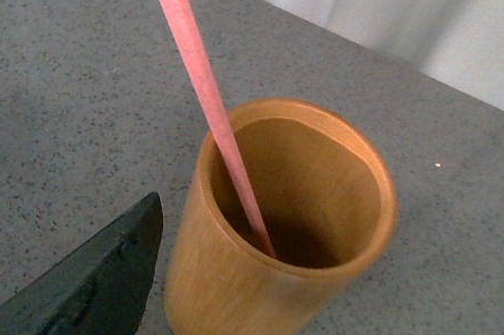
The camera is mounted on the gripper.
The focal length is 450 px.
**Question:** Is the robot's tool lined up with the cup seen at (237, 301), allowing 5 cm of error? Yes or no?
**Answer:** no

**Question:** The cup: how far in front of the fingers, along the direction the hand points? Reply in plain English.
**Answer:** Looks like 3.4 cm.

